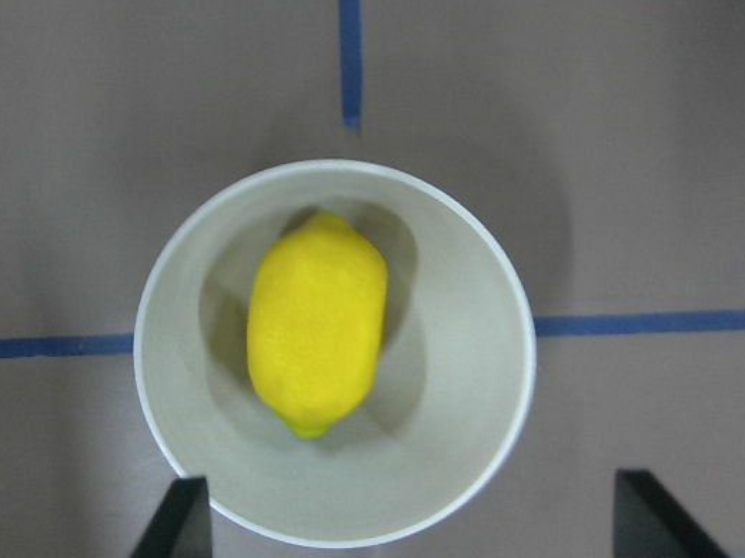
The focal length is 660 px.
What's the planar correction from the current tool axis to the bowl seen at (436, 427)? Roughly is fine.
2 cm to the right; 4 cm down.
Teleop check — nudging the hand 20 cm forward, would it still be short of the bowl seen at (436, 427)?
No.
